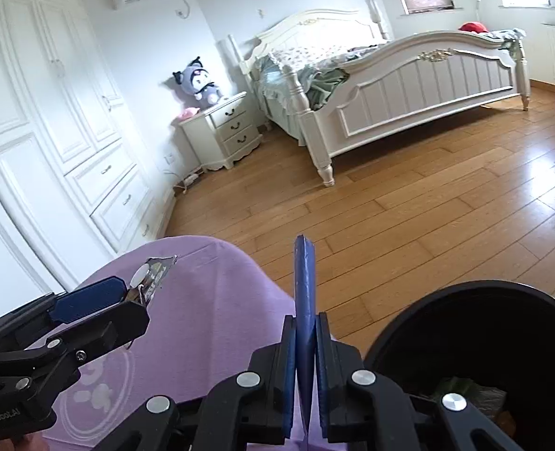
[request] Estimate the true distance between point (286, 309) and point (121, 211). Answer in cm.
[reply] 158.0cm
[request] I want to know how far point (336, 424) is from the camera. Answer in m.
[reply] 0.061m
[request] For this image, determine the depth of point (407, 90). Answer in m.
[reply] 1.462m
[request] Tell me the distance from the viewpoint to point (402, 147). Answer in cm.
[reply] 169.1cm
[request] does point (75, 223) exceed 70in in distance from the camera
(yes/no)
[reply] no
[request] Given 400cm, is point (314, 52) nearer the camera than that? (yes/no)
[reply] yes
